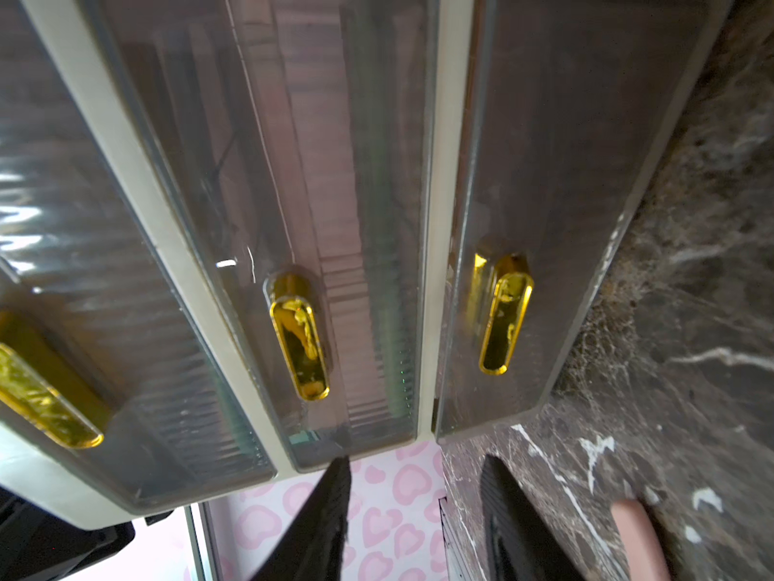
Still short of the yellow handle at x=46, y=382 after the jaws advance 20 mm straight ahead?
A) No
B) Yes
A) No
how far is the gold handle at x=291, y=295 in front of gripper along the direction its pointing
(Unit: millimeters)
22 mm
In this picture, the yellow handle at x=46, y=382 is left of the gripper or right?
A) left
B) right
A) left
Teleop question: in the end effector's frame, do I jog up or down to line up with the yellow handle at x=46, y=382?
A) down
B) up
B) up
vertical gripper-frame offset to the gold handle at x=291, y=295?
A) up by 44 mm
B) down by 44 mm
A) up by 44 mm
